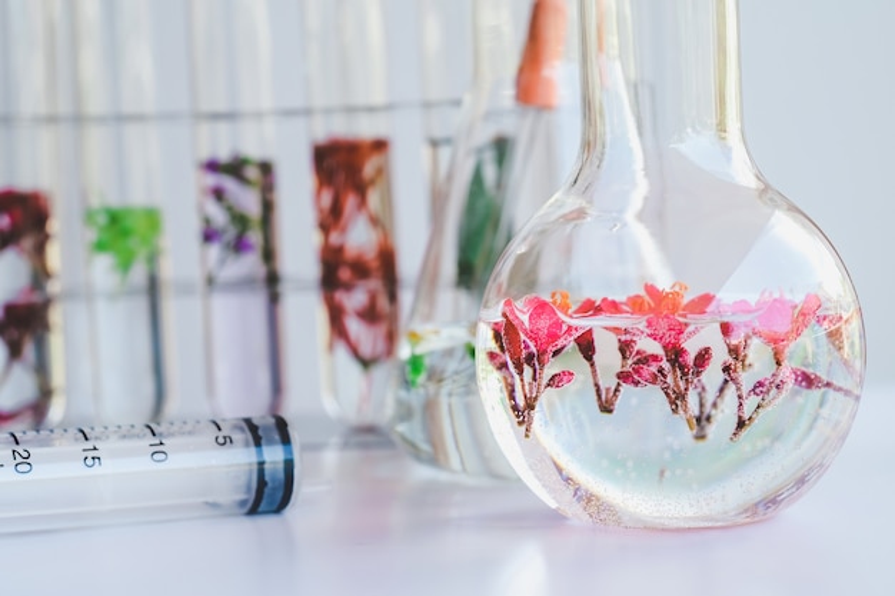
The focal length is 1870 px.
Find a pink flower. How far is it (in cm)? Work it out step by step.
Pixel: (662, 312)
Opposite edges: (599, 306), (704, 313)
Size in pixels = sqrt((704 - 599)^2 + (313 - 306)^2) = 105 px
Physical size ≈ 2.3 cm
Distance from the camera = focal length * physical size / size in pixels = 1870 * 2.3 / 105 = 41.0 cm
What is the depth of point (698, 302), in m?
0.412
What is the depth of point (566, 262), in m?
0.442
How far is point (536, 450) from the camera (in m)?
0.421
